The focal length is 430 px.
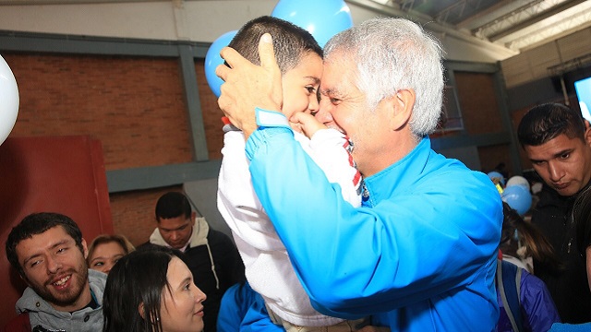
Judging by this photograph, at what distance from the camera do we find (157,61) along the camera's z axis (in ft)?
29.8

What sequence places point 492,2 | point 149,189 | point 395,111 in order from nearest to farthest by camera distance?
point 395,111
point 149,189
point 492,2

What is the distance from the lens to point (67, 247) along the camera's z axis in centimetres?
247

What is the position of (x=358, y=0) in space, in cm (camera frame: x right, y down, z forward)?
(184, -481, 1242)

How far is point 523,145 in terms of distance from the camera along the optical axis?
2.63 meters

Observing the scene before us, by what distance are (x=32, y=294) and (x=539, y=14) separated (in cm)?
1623

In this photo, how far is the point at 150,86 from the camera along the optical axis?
352 inches

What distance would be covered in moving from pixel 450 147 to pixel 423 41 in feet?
45.7

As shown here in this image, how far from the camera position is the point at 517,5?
13.5 metres

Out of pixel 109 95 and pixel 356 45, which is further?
pixel 109 95

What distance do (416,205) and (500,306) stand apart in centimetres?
130

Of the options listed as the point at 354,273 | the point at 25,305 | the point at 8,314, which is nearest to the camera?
the point at 354,273

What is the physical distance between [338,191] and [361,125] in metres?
0.37

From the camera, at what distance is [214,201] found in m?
8.91

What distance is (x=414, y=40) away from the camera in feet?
3.76

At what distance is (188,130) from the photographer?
366 inches

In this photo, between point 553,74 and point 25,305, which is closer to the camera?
point 25,305

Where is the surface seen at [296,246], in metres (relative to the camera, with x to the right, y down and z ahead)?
(0.00, 0.15, 0.80)

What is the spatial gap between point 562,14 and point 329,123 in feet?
54.1

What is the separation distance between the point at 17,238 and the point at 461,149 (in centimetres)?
1394

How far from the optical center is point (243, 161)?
0.99m

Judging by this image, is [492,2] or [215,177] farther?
[492,2]

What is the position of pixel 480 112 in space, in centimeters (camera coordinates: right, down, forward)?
(688, -197, 1590)
